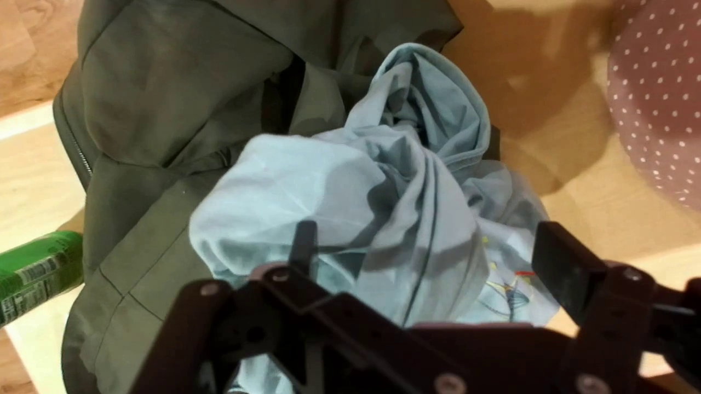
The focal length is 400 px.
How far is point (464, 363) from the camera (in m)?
0.084
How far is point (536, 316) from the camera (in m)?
0.196
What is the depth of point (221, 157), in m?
0.290
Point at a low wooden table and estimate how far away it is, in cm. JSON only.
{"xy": [591, 225], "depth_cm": 42.9}
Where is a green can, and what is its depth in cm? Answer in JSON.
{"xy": [40, 268], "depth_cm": 38.7}
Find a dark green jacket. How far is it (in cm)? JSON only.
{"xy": [164, 137], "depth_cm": 28.1}
